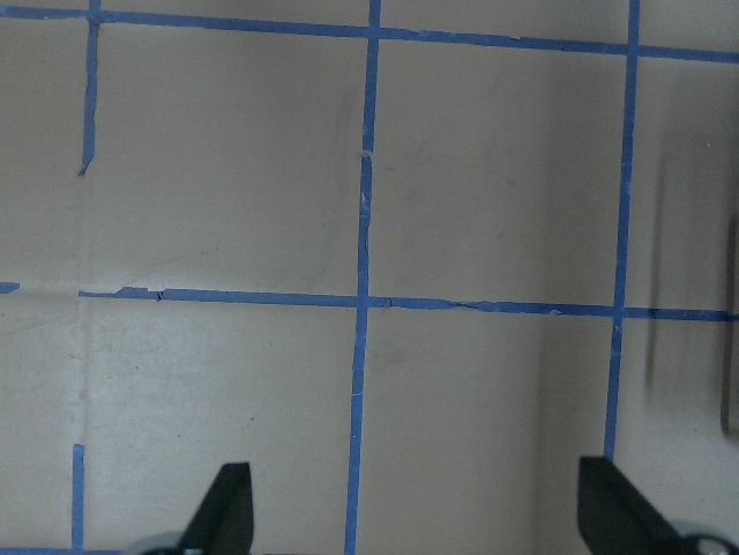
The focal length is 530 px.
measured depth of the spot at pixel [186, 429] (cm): 48
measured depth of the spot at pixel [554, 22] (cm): 48
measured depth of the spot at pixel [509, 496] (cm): 49
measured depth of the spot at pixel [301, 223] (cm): 47
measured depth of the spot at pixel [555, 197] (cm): 48
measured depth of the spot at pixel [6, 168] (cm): 46
